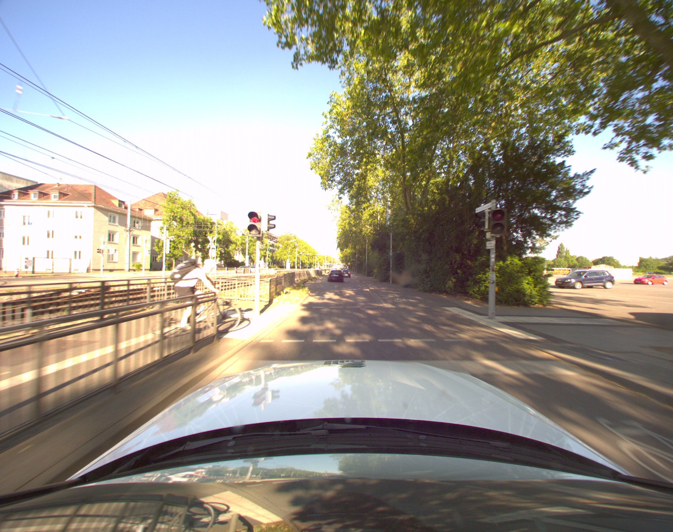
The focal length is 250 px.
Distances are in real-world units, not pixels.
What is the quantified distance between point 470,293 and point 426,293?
2.55 metres

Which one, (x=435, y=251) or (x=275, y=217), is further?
(x=435, y=251)

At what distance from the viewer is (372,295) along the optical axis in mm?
15018

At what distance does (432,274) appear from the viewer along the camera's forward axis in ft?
47.4

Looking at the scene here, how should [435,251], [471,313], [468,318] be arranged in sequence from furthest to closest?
[435,251], [471,313], [468,318]

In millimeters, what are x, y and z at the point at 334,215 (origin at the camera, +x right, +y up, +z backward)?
(-1119, 7741, -40575)

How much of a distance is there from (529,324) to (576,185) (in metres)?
7.38

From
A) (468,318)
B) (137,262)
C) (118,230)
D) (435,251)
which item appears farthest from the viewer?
(137,262)

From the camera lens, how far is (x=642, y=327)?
6.66 metres

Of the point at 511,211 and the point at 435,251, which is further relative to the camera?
the point at 435,251

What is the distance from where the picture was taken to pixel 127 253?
38.6 metres

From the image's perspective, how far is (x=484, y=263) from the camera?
11307 millimetres

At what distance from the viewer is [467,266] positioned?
41.9 feet

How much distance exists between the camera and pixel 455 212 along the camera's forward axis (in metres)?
12.2

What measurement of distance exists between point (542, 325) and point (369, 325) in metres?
4.59

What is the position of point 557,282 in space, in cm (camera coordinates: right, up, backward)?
(1973, -164, -2297)

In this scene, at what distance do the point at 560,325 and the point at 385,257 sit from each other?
859 inches

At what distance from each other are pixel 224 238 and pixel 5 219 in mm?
35677

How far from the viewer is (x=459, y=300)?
11376 mm

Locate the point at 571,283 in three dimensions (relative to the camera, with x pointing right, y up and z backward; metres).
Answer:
(20.22, -1.60, -22.07)

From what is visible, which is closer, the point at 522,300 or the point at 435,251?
the point at 522,300

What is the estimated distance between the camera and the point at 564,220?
30.8 ft

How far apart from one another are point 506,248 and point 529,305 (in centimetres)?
251
